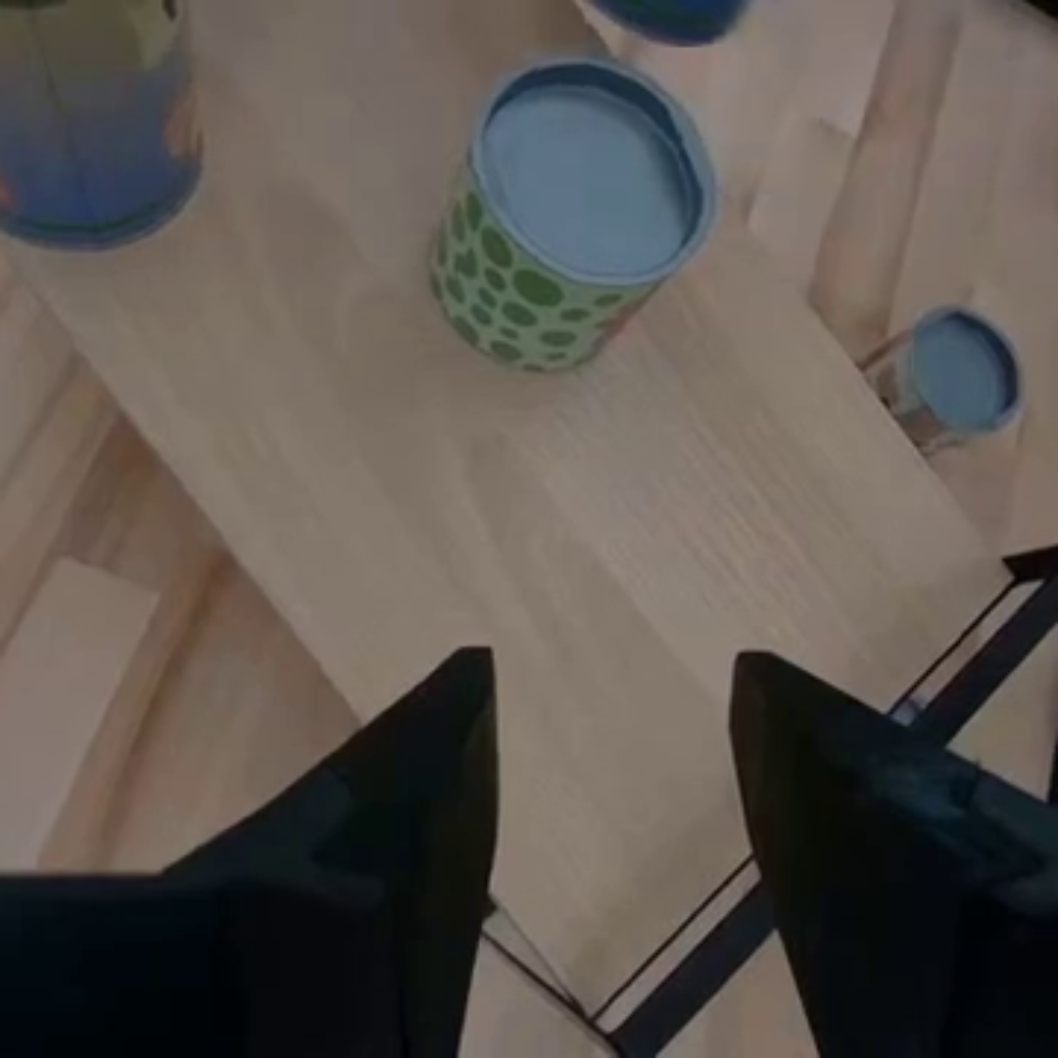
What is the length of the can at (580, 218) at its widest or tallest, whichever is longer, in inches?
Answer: 3.3
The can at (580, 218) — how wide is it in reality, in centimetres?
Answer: 5.7
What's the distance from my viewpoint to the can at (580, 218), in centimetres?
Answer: 23.7
